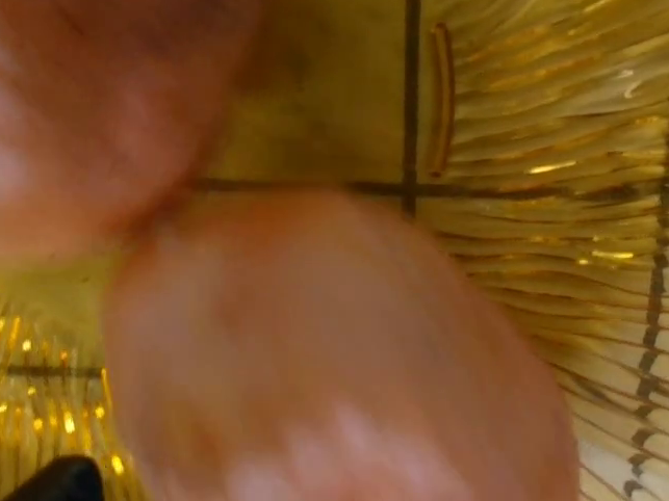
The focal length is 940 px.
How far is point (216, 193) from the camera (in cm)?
17.8
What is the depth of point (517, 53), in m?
0.166
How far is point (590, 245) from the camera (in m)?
0.176
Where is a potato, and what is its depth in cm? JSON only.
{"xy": [344, 412], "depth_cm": 12.5}
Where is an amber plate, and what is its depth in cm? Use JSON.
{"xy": [650, 79], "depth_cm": 16.6}
